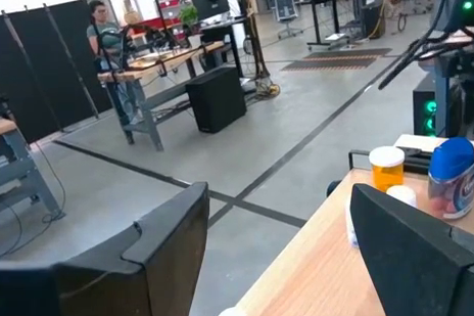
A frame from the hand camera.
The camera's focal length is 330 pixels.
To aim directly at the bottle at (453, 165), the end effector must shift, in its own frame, down.
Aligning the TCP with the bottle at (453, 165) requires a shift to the right.
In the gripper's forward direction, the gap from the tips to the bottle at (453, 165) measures 24.7 centimeters.
